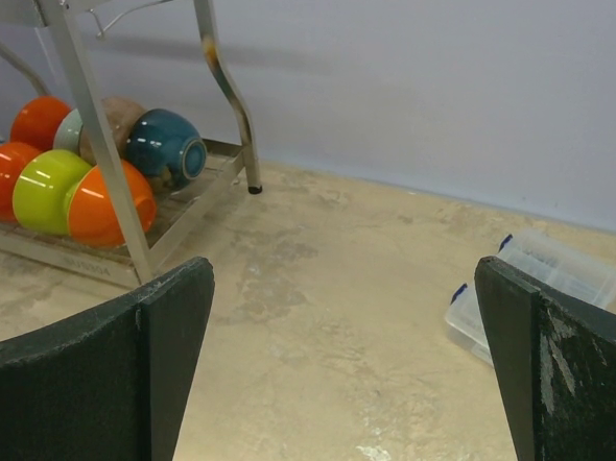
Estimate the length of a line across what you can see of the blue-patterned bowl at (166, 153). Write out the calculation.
True span ~ 10.6 cm
Opposite edges: (139, 118), (192, 179)
Span in the image = sqrt((192 - 139)**2 + (179 - 118)**2) = 81 px
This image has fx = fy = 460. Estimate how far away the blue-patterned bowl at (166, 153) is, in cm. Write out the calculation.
Depth = focal length * true span / span in the image = 460 * 10.6 / 81 = 60.2 cm
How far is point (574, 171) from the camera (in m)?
0.673
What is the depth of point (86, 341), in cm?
7.9
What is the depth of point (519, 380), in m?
0.113
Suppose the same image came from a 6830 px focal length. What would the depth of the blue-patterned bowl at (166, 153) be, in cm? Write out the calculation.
Depth = focal length * true span / span in the image = 6830 * 10.6 / 81 = 893.8 cm
